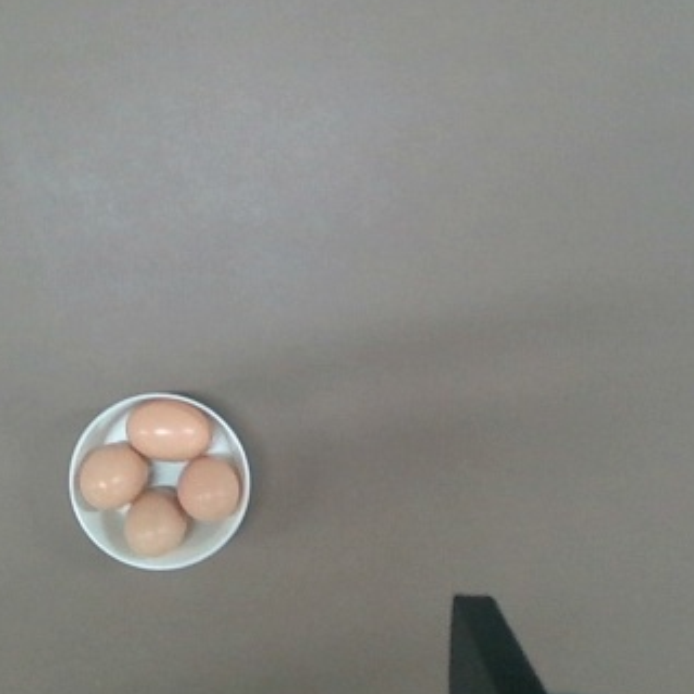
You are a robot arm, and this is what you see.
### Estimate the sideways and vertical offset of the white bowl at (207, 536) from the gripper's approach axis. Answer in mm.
left 26 millimeters and down 140 millimeters

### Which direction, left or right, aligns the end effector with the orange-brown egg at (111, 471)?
left

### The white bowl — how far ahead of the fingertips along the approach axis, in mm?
approx. 387 millimeters

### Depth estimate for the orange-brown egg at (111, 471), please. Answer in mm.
approx. 552 millimeters

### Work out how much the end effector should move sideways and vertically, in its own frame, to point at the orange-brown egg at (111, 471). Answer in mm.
left 88 millimeters and down 93 millimeters

